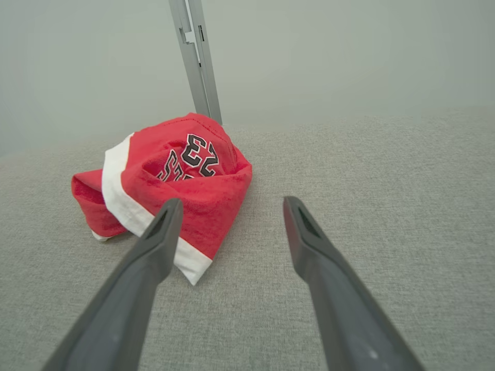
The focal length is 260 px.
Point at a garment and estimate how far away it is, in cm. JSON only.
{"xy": [178, 160], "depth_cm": 19.3}
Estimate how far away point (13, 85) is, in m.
0.807
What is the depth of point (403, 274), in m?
0.171
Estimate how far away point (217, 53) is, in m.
0.647
